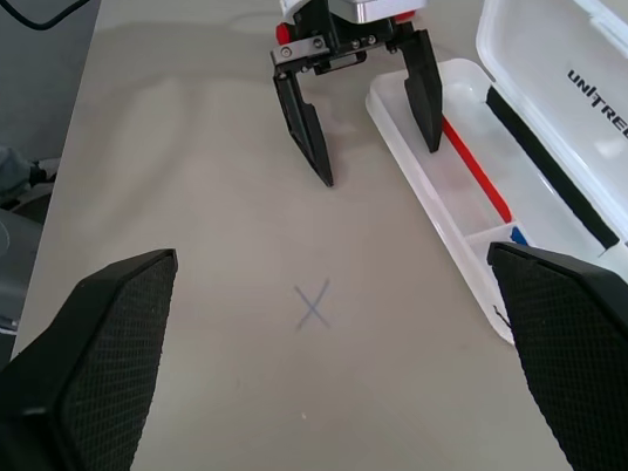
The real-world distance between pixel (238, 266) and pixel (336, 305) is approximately 6 cm.
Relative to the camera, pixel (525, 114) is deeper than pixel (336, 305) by 5 cm.
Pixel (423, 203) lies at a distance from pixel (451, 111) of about 9 cm.
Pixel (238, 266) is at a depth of 26 cm.
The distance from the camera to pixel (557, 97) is 27 cm.
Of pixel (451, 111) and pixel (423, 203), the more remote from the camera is pixel (451, 111).
